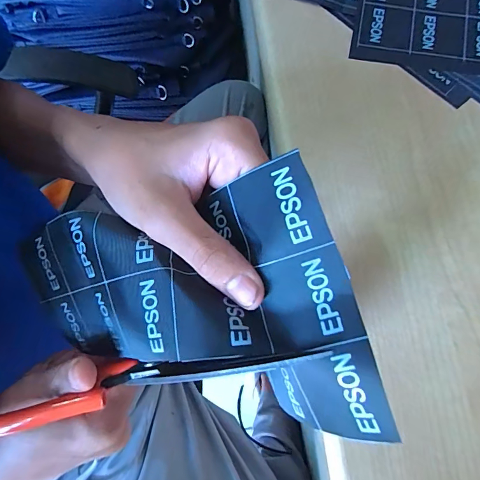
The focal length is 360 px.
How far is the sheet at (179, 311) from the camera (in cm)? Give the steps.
Opposite edges: (293, 150), (381, 442)
Actual span ≈ 14.5 cm
Span in the image = √((381 − 293)² + (442 − 150)²) = 305 px
Depth = focal length × actual span ÷ span in the image = 360 × 14.5 ÷ 305 = 17.1 cm
